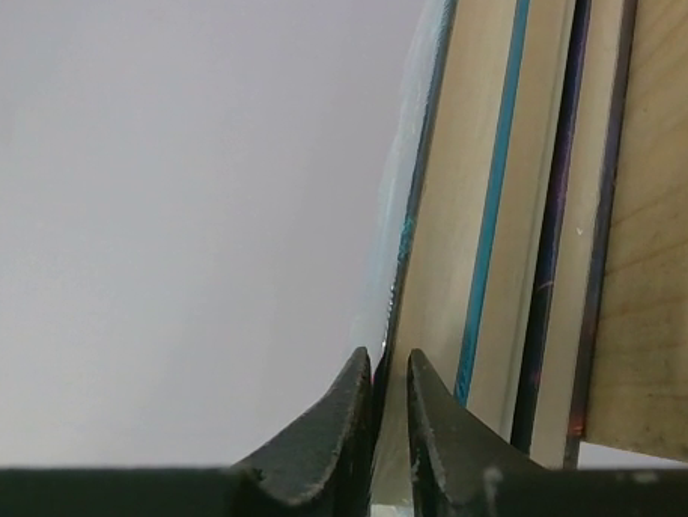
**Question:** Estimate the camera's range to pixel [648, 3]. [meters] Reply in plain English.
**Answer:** The z-distance from the camera to pixel [648, 3] is 0.180 m.

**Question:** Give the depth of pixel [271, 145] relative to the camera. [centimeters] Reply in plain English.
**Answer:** Pixel [271, 145] appears at a camera distance of 64.3 cm.

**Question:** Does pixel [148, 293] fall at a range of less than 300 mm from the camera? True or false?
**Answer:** false

